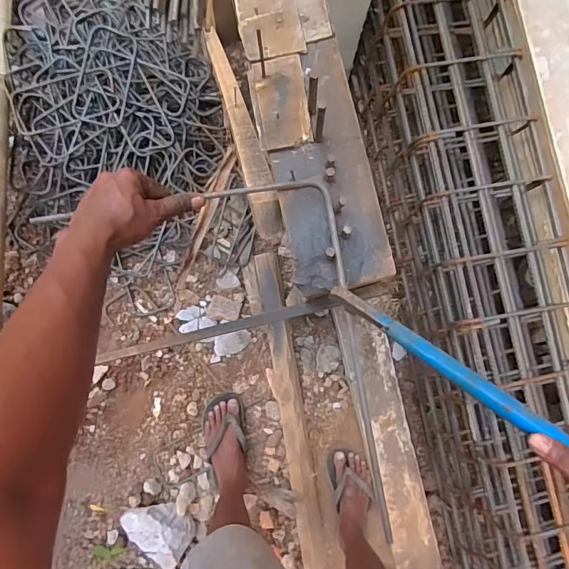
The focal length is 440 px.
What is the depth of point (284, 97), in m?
0.553
